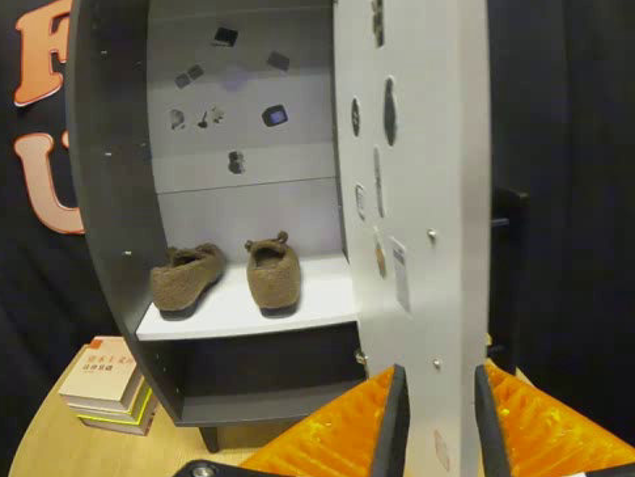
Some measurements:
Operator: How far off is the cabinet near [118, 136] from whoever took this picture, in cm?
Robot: 59.0 cm
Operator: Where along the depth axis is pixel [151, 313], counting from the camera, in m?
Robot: 0.608 m
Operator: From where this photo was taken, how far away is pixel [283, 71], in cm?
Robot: 74.0 cm
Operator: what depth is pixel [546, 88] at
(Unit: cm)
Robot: 86.9 cm
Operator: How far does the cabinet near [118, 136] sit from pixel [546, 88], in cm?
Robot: 93.4 cm
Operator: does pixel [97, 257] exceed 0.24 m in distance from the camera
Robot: Yes
